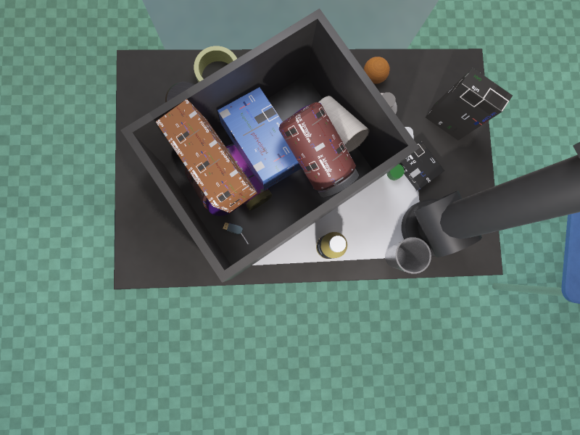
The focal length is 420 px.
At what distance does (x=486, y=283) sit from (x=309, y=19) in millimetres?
1499

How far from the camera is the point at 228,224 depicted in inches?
35.02

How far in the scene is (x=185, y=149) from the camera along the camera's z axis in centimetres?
66.3

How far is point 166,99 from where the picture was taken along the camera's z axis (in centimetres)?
81.6

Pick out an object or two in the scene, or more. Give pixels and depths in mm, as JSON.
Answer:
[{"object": "bottle", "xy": [331, 246], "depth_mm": 784}, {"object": "box", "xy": [259, 138], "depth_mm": 795}]

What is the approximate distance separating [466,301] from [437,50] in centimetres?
119.4

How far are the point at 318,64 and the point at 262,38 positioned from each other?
65.1 centimetres

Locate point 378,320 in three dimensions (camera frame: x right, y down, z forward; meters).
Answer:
(0.371, 0.433, 1.779)

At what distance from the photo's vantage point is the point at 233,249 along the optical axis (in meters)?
0.90

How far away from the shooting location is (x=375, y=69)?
908 millimetres

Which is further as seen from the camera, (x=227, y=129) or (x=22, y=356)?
(x=22, y=356)

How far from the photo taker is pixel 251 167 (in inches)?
31.90

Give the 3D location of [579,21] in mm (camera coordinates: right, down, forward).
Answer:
(1371, -928, 1997)

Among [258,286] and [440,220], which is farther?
[258,286]

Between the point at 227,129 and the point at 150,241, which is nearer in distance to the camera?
the point at 227,129

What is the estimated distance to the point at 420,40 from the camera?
6.358 feet

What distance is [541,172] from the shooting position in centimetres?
57.5

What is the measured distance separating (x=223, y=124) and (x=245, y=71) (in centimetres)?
12.6
